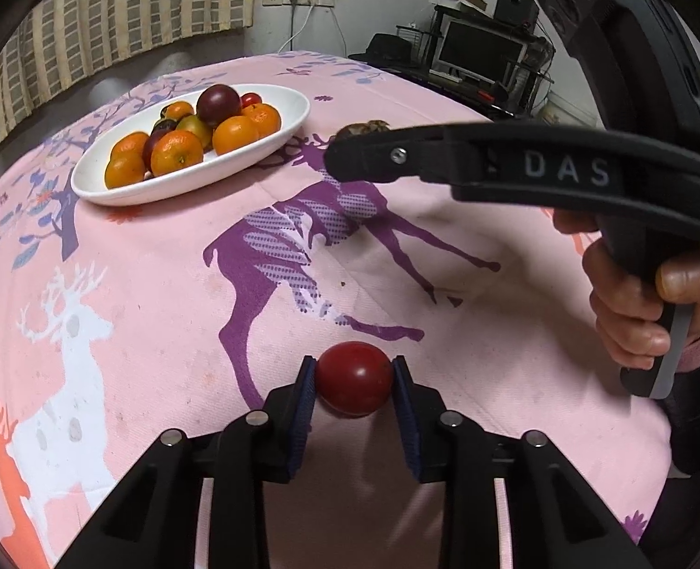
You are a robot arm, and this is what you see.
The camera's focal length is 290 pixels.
Question: What's the depth to the plate @ (289, 128) (cm)? Roughly is fine. Tell me briefly.
Answer: Approximately 20 centimetres.

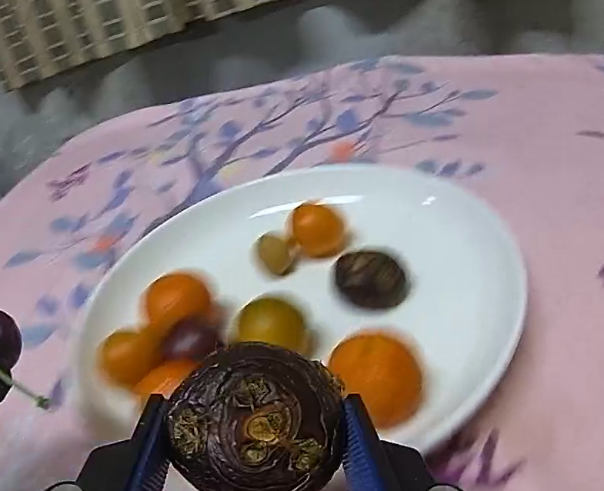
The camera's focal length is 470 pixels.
Question: What's the depth to the dark brown mangosteen @ (254, 423) (cm)? Roughly is fine. Tell me briefly.
Answer: Approximately 10 centimetres.

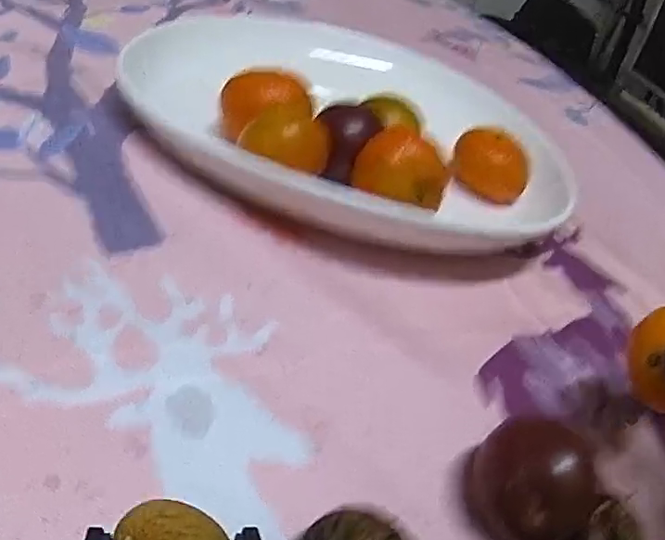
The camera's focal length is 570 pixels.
Question: What's the depth to point (615, 297) (cm)? Roughly is fine. Tell me briefly.
Answer: Approximately 30 centimetres.

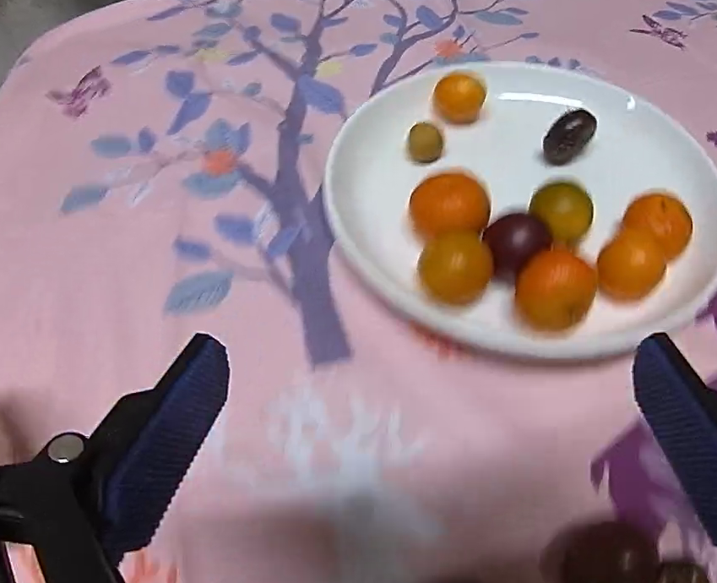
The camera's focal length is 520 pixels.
Question: What's the depth to the pink tablecloth @ (100, 234) (cm)? Roughly is fine. Tell me briefly.
Answer: Approximately 32 centimetres.

